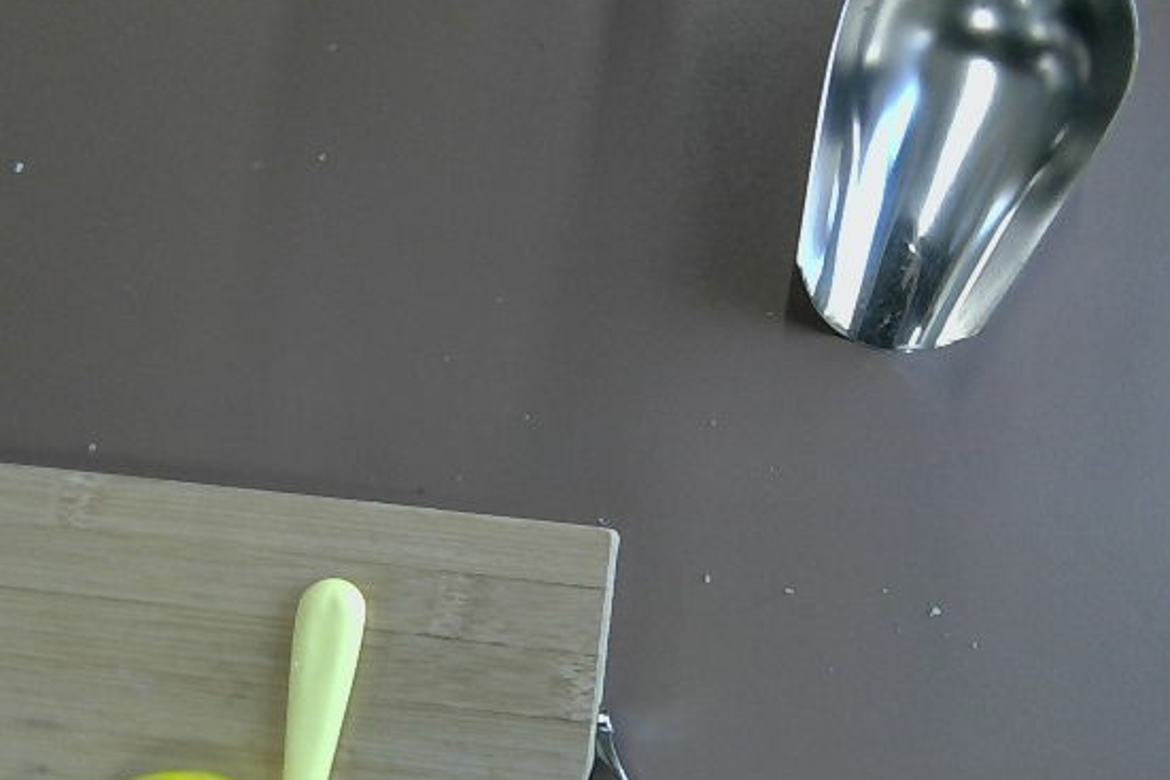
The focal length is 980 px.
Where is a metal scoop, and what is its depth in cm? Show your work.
Pixel: (965, 137)
Opposite edges: (819, 97), (1084, 168)
Size in the image = √((1084 - 819)² + (168 - 97)²) = 274 px
Actual size ≈ 9.1 cm
Distance from the camera = focal length × actual size / size in the image = 980 × 9.1 / 274 = 32.5 cm
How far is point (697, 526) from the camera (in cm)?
35.0
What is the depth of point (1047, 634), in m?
0.345
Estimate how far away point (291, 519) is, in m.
0.335
